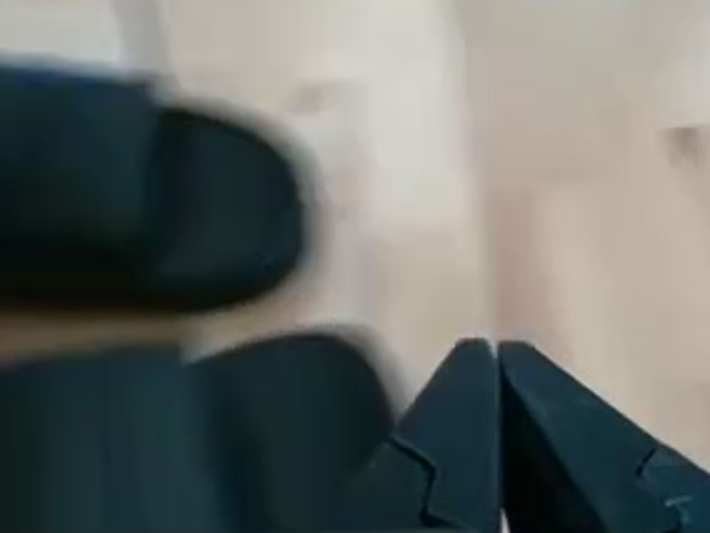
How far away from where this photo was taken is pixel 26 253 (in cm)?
28.7

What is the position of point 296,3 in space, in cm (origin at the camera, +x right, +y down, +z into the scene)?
(-3.0, -14.0, 42.8)

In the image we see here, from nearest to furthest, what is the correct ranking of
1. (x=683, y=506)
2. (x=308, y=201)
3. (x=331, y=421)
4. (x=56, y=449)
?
(x=683, y=506) < (x=56, y=449) < (x=331, y=421) < (x=308, y=201)

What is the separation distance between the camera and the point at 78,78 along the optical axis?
314mm

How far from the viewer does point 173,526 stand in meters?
0.217

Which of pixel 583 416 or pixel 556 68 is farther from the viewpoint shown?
pixel 556 68

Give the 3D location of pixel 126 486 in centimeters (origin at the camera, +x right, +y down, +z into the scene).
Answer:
(-5.9, 5.7, 21.8)

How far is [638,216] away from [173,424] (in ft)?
0.660

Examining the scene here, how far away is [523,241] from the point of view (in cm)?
32.2

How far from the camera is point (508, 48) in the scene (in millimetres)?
397

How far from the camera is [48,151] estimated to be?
28.9 centimetres

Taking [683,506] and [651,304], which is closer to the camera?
[683,506]

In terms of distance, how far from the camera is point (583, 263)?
312 millimetres

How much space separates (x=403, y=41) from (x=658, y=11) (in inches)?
5.42

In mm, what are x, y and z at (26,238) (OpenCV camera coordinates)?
(-111, -10, 284)

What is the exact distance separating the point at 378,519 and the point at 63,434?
0.183 meters

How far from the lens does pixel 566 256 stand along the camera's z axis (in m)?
0.315

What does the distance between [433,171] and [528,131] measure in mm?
50

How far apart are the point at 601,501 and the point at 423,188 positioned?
0.284 meters

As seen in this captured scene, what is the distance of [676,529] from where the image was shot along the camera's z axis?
5.8 centimetres

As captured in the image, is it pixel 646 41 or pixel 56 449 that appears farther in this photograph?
pixel 646 41

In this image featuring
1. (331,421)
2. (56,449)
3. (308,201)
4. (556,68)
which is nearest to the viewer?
(56,449)

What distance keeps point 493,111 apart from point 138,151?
16.2 centimetres
